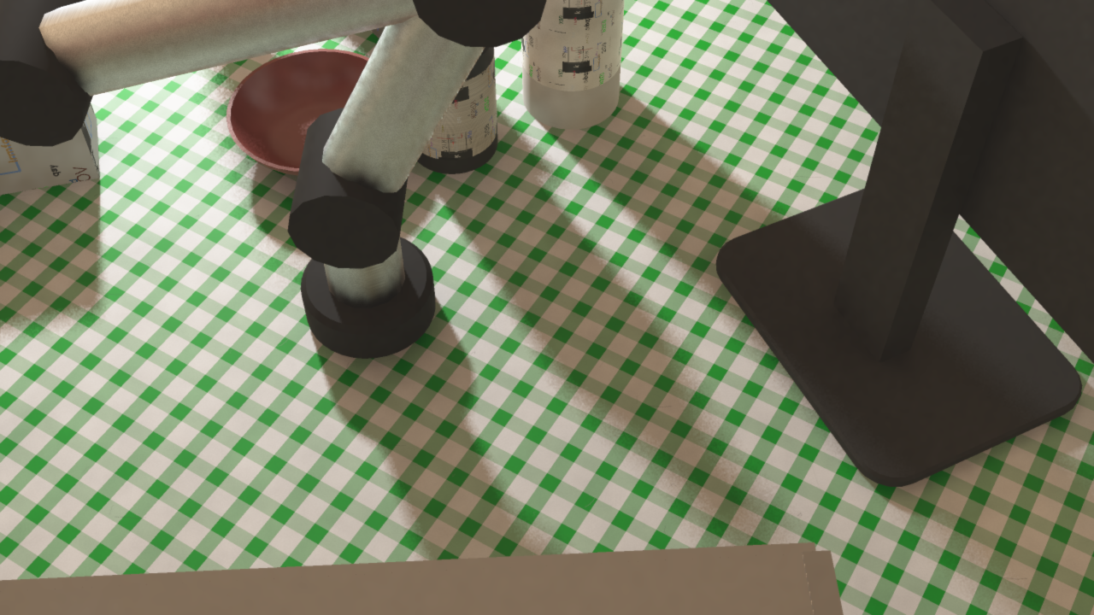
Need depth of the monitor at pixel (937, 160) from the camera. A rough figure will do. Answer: 750 mm
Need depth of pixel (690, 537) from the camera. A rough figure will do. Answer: 825 mm
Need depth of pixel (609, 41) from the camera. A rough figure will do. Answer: 986 mm
